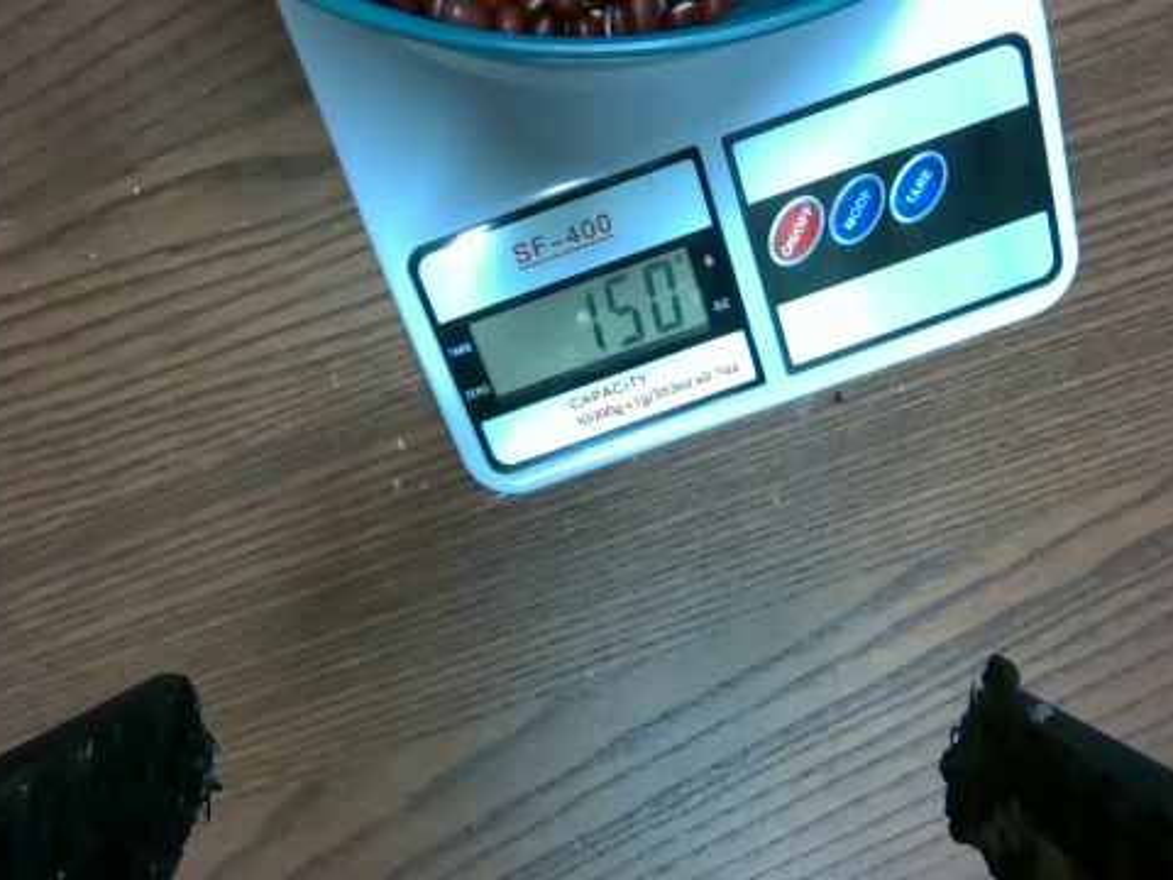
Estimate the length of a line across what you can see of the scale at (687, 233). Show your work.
Physical span ≈ 16.0 cm
Endpoints: (372, 245), (1076, 245)
Span in the image = 1076 - 372 = 704 px
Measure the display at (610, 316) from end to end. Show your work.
Physical span ≈ 5.2 cm
Endpoints: (483, 362), (697, 286)
Span in the image = √((697 - 483)² + (362 - 286)²) = 227 px
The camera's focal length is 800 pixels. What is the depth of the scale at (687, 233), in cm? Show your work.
Distance = focal length · physical span / span in the image = 800 · 16.0 / 704 = 18.2 cm
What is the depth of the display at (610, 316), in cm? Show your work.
Distance = focal length · physical span / span in the image = 800 · 5.2 / 227 = 18.3 cm
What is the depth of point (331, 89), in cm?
16.5
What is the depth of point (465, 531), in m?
0.209
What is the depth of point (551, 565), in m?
0.211
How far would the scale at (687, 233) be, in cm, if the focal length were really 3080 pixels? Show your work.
Distance = focal length · physical span / span in the image = 3080 · 16.0 / 704 = 70.0 cm
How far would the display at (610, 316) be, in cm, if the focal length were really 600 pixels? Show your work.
Distance = focal length · physical span / span in the image = 600 · 5.2 / 227 = 13.7 cm
